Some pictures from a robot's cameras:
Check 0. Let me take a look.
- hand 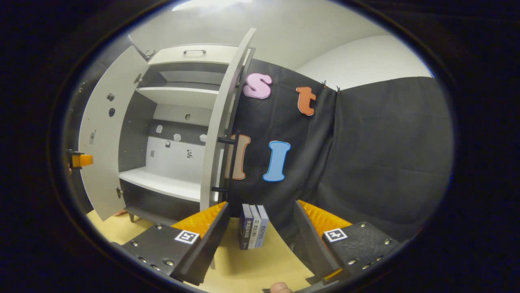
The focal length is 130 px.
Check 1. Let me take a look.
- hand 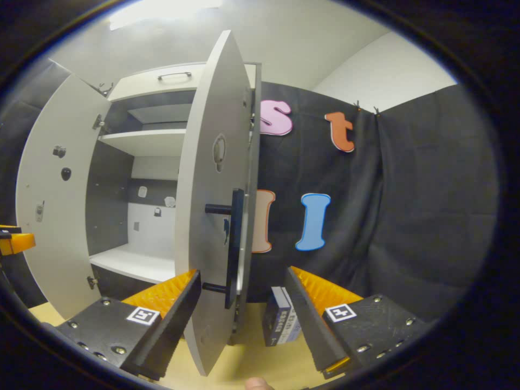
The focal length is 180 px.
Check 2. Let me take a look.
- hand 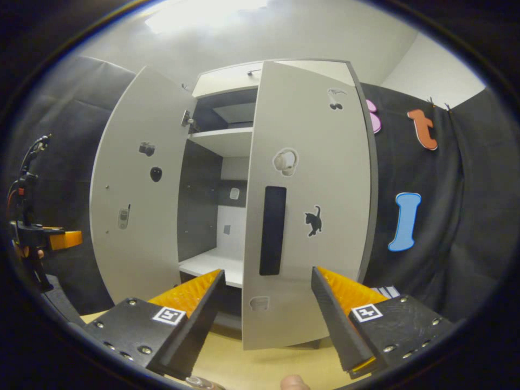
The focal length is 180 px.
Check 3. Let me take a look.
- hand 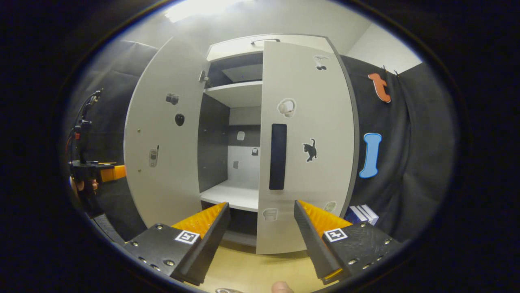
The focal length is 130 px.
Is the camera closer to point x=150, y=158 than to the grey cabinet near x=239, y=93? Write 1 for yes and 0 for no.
1
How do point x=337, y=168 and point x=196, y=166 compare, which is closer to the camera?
Point x=337, y=168.
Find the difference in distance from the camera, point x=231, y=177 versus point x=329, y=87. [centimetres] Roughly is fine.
About 40 cm.
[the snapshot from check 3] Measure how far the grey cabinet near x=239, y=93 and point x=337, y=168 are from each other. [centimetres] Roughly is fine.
About 44 cm.
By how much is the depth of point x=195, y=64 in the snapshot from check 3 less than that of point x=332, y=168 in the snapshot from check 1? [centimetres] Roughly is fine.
49 cm.
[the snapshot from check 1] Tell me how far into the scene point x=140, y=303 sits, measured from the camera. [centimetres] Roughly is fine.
About 7 cm.
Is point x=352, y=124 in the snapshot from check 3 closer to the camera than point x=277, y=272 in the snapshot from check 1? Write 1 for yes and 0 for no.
1
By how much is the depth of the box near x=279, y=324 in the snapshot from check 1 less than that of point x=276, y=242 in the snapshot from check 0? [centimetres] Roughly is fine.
20 cm.
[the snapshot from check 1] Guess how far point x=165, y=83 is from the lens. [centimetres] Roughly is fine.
About 37 cm.
